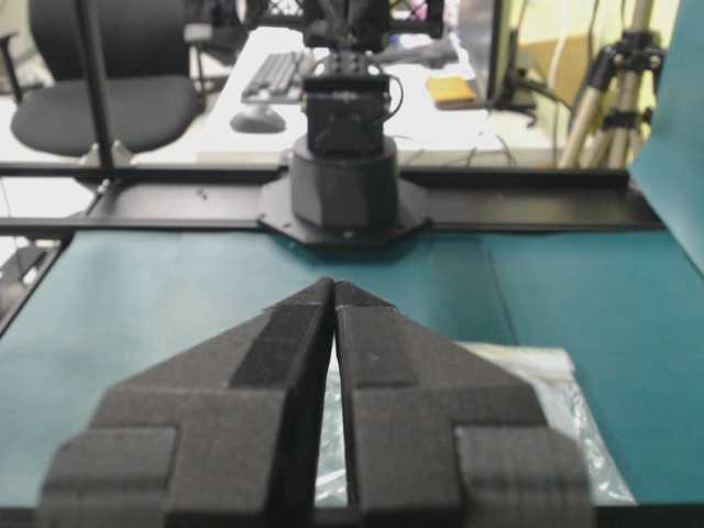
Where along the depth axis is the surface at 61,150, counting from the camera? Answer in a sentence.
It's 175.2 centimeters away.
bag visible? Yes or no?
yes
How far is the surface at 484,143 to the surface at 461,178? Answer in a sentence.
It's about 30.8 centimeters.
